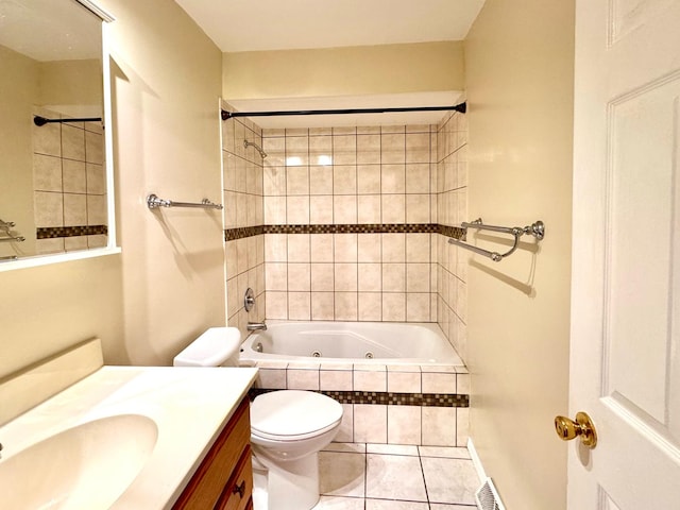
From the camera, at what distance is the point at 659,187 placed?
539 mm

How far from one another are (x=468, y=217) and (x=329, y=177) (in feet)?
4.48

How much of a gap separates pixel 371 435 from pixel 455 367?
65 centimetres

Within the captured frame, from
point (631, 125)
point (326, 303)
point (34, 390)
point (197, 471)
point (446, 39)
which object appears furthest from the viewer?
point (326, 303)

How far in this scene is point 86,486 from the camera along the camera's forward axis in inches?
34.0

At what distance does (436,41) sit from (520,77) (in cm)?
100

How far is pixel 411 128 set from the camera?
9.94 feet

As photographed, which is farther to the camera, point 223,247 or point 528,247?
point 223,247

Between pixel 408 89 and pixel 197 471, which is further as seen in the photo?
pixel 408 89

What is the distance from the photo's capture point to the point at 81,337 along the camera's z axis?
119 centimetres

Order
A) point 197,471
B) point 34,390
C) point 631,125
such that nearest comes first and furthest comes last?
1. point 631,125
2. point 197,471
3. point 34,390

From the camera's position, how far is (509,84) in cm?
150

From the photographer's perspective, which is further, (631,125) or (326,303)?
(326,303)

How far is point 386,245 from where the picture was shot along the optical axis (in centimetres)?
314

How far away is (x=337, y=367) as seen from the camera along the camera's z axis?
229 cm

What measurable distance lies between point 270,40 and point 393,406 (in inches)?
89.5

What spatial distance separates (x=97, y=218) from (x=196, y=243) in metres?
0.74

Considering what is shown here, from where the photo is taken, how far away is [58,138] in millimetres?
1041

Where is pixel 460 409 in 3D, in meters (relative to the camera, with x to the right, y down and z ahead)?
(0.71, 0.92, 2.23)

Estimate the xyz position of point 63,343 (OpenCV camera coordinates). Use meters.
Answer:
(-0.83, 0.26, 1.12)

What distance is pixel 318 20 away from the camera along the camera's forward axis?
1964 millimetres

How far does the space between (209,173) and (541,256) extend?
1725 millimetres

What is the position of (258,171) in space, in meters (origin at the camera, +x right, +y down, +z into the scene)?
(-0.67, -0.69, 3.11)
